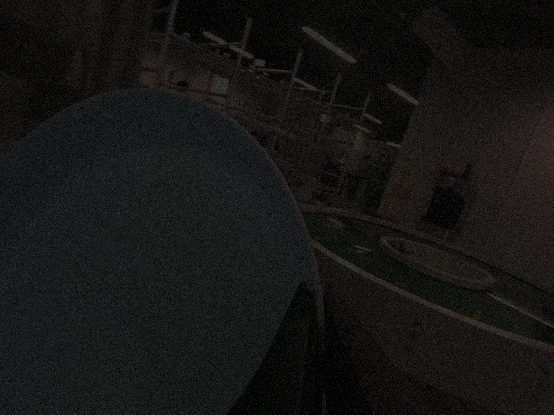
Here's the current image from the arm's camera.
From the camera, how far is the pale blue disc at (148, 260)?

~13.4 centimetres

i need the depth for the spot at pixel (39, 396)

~12.7 centimetres

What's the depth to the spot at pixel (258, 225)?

~11.9 centimetres

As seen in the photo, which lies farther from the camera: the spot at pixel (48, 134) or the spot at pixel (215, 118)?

The spot at pixel (48, 134)

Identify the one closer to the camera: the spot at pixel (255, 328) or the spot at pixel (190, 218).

The spot at pixel (255, 328)

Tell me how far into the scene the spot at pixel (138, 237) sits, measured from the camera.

~13.8 centimetres

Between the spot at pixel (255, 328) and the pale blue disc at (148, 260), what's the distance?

~5.3 centimetres

